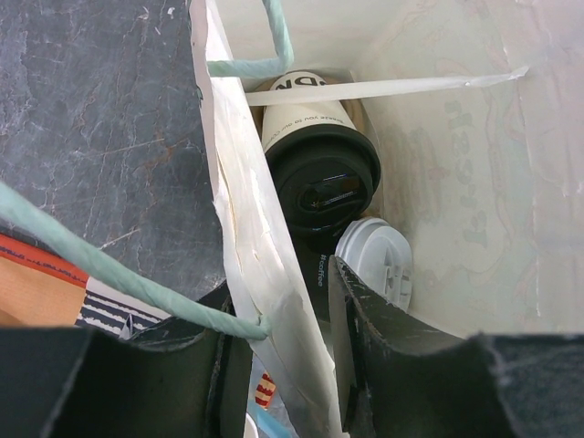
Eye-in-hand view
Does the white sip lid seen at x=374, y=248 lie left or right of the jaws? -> right
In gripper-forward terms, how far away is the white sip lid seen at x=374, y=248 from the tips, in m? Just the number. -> 0.059
